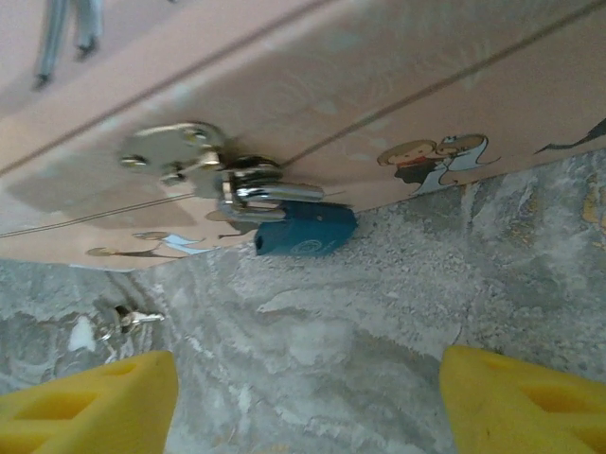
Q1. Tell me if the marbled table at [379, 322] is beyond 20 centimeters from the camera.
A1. no

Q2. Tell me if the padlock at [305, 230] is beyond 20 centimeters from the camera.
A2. no

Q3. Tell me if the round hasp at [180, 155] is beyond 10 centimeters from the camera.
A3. no

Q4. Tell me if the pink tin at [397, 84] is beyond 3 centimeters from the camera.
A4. yes

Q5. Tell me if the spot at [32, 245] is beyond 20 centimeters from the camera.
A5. no

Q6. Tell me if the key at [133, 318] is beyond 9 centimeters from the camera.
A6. yes

